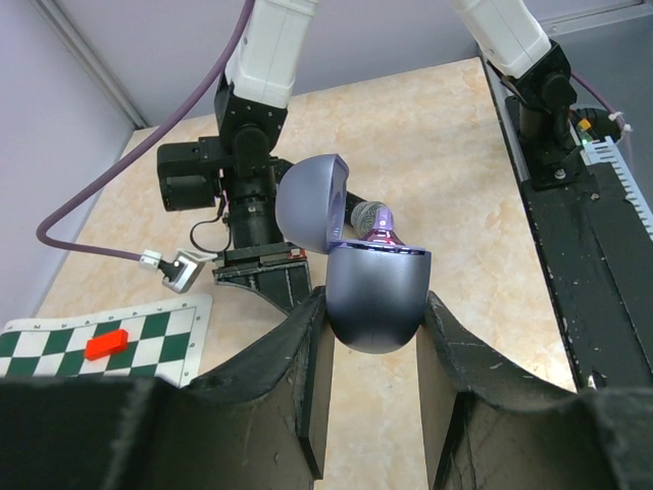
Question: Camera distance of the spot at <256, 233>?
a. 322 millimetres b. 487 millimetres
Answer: b.

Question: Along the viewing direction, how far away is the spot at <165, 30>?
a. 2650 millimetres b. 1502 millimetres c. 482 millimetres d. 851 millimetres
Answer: d.

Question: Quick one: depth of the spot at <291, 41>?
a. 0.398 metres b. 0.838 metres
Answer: a.

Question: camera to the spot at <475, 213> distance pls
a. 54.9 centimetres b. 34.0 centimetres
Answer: a.

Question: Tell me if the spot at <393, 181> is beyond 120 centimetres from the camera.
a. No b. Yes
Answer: a.

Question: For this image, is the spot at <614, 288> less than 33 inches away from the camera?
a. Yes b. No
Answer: a.

